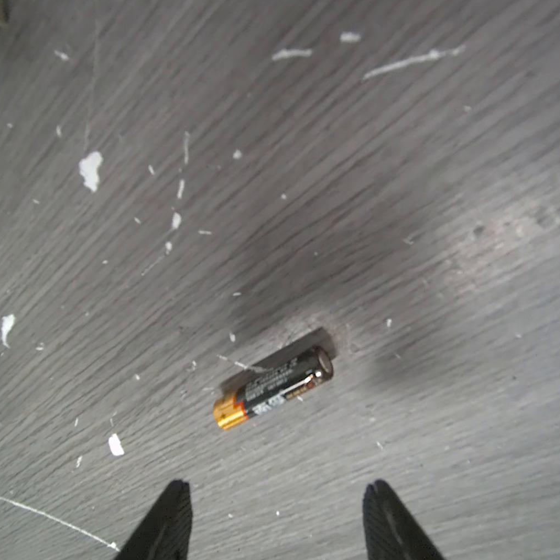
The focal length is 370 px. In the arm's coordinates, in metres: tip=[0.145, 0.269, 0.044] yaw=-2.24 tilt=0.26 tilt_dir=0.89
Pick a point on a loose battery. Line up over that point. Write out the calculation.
Loose battery: at (272, 387)
Going straight down, the gripper lands at: (302, 398)
Offset right in the picture ≈ -0.009 m
Offset up in the picture ≈ 0.007 m
Picture right, in the arm's axes = (cos(yaw), sin(yaw)) = (cos(-2.24), sin(-2.24)) = (-0.620, -0.784)
Picture up, in the arm's axes = (-sin(yaw), cos(yaw)) = (0.784, -0.620)
Move = offset right × picture right + offset up × picture up = -0.009 × (-0.620, -0.784) + 0.007 × (0.784, -0.620) = (0.011, 0.003) m
Goal = tip + move = (0.145, 0.269) + (0.011, 0.003) = (0.156, 0.272) m
Distance to move = √(0.011² + 0.003²) = 0.011 m
Lined up before the move (within 0.02 m)? 0.011 < 0.02, so yes
